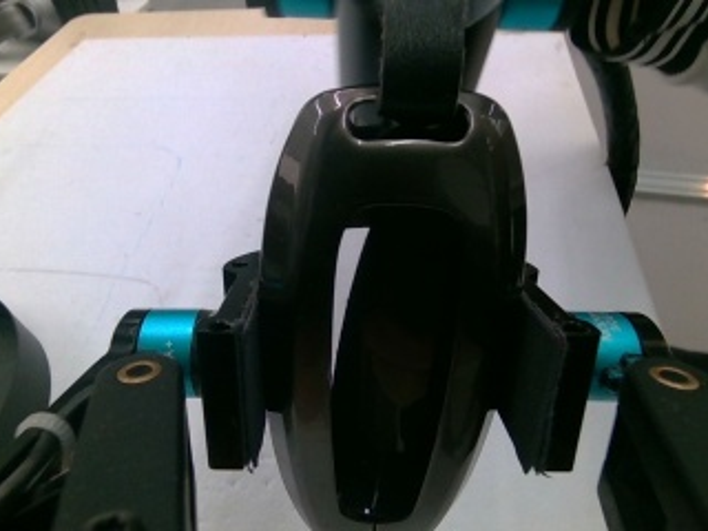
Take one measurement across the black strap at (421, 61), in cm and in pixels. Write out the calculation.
Actual size ≈ 1.2 cm
Opposite edges: (380, 60), (462, 62)
Size in pixels = sqrt((462 - 380)^2 + (62 - 60)^2) = 82 px
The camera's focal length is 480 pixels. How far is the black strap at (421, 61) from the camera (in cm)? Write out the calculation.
Depth = focal length * actual size / size in pixels = 480 * 1.2 / 82 = 7.0 cm
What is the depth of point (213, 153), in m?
0.37
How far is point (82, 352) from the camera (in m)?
0.26
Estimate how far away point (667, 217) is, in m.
1.09
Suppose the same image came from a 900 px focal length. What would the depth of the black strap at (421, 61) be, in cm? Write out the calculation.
Depth = focal length * actual size / size in pixels = 900 * 1.2 / 82 = 13.2 cm
